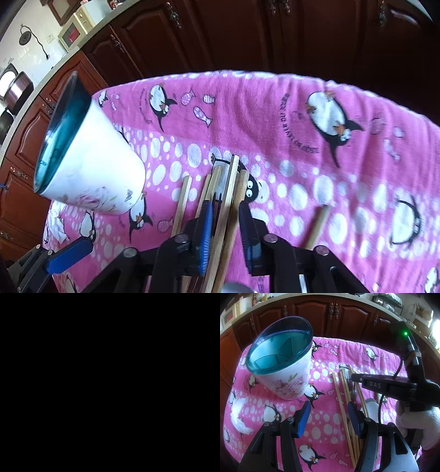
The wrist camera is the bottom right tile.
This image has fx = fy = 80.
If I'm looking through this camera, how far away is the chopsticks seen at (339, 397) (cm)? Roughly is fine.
19 cm
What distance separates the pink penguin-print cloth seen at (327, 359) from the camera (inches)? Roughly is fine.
9 in
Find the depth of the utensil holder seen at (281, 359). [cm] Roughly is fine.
12 cm
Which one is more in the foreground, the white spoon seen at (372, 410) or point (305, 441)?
Point (305, 441)
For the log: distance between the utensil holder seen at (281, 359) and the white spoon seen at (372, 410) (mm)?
213 mm
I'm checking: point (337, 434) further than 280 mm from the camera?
No
